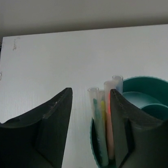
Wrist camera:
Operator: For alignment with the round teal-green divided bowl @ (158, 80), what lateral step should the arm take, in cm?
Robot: The left/right displacement of the round teal-green divided bowl @ (158, 80) relative to the tool tip is 9.3 centimetres right.
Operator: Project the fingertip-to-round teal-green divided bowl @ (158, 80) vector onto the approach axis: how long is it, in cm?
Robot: Only counting the approach direction, the round teal-green divided bowl @ (158, 80) is forward of the fingertip plane by 5.2 centimetres.
